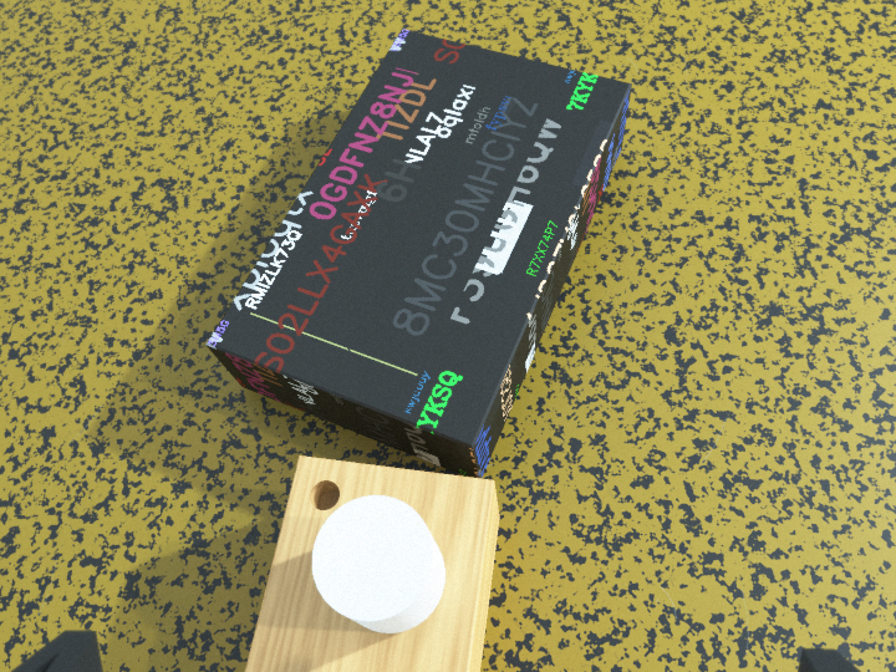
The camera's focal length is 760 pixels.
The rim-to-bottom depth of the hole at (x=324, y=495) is 1 cm.
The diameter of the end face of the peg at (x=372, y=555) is 3 cm.
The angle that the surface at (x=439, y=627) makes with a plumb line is 90 deg.
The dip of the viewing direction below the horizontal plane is 63 deg.
